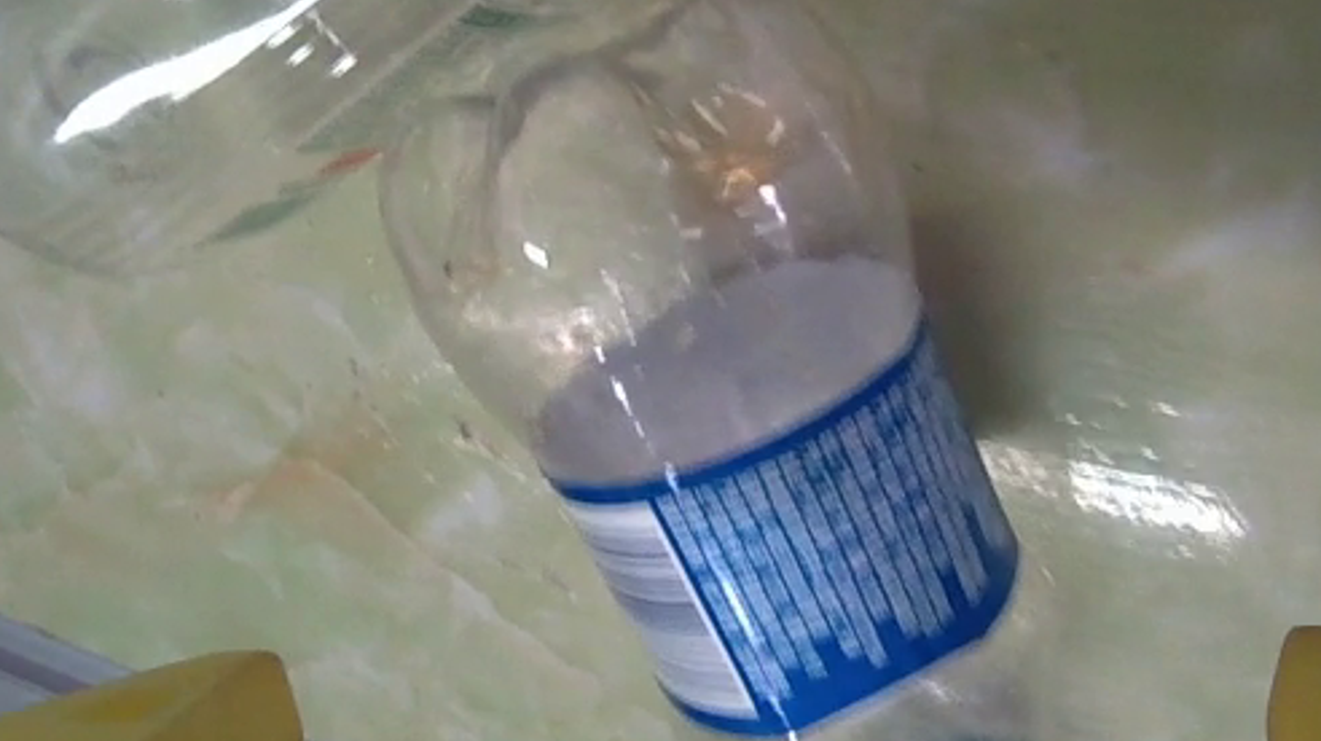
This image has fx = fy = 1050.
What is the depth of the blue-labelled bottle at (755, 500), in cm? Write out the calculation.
Physical span ~ 5.0 cm
Edges: (598, 562), (963, 419)
Span in the image = sqrt((963 - 598)**2 + (562 - 419)**2) = 392 px
Distance from the camera = focal length * physical span / span in the image = 1050 * 5.0 / 392 = 13.4 cm
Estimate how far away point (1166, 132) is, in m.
0.151
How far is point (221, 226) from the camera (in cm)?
20.7
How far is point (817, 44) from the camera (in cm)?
15.9
